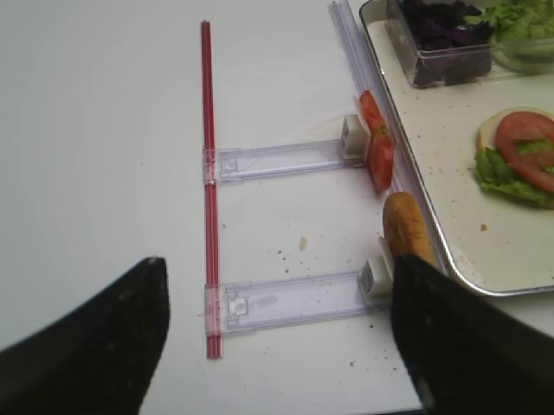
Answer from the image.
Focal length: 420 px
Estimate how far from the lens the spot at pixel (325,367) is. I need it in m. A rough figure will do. 0.30 m
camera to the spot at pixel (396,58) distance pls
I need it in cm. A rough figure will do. 48 cm
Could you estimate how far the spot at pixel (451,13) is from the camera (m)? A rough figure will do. 0.49 m
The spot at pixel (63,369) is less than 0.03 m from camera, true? no
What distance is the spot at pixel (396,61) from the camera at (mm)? 477 mm
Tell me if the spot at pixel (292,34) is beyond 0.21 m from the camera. yes
